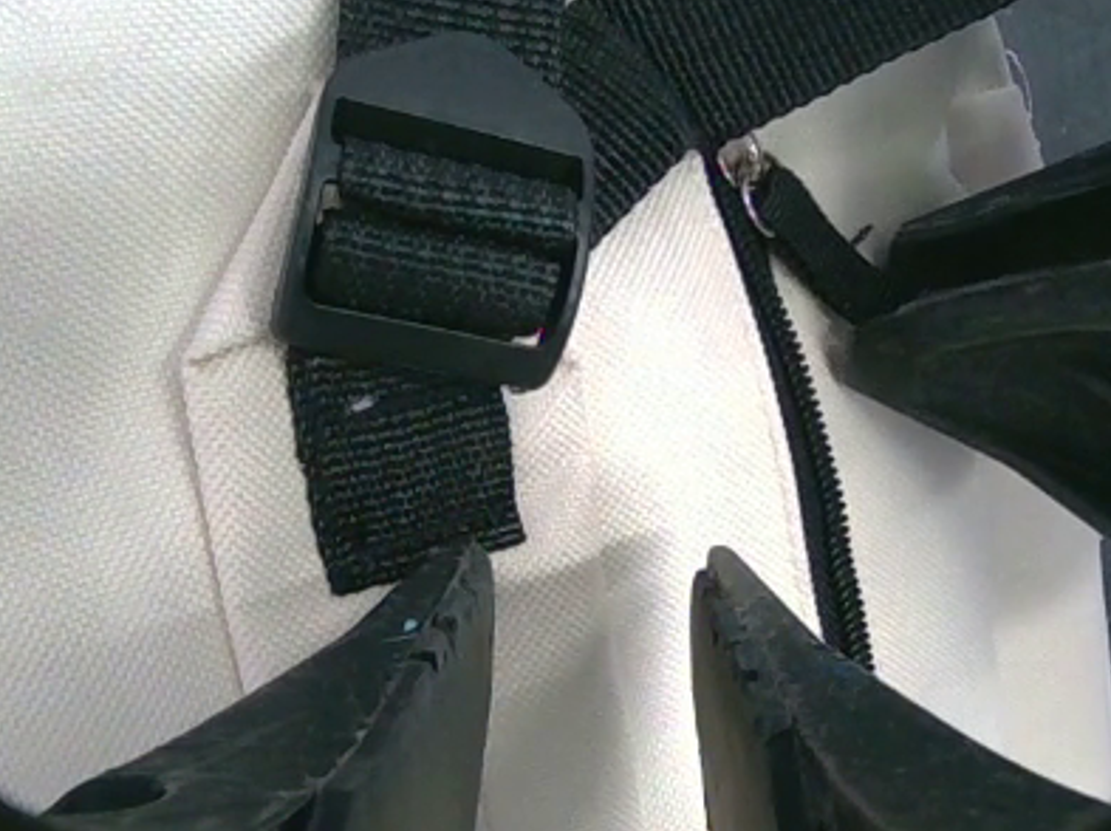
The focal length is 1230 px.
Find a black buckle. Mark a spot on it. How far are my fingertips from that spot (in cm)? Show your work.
Where the fingertips would meet: at (583, 570), depth ≈ 14.9 cm
Black buckle: at (436, 94), depth ≈ 12.9 cm
Forward = object depth − fingertip depth = 12.9 − 14.9 = -2.0 cm
Right of the fingertips ≈ -1.5 cm
Down from the fingertips ≈ -5.2 cm
Distance = √(forward² + right² + down²) = √((-2.0)² + (-1.5)² + (-5.2)²) = 5.8 cm
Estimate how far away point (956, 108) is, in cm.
19.7
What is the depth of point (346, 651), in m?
0.105
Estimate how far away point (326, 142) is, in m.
0.126
